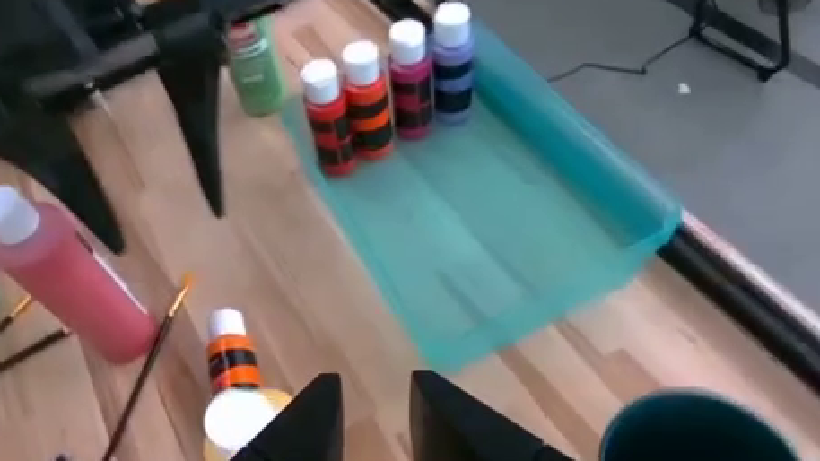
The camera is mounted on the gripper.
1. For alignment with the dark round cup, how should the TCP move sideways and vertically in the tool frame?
It needs 169 mm to the right and 118 mm down.
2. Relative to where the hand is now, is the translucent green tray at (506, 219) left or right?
Confirmed: right.
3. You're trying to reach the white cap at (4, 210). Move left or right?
Left.
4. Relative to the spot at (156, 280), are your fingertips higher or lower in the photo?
The fingertips are lower in the photo.
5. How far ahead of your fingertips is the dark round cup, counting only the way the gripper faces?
Still 147 mm.
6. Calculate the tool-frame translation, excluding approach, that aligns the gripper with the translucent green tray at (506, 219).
The in-plane displacement from the gripper axis to the translucent green tray at (506, 219) amounts to 127 mm to the right and 51 mm down.
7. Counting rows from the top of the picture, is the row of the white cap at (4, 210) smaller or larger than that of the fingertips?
The row number is smaller for the white cap at (4, 210).
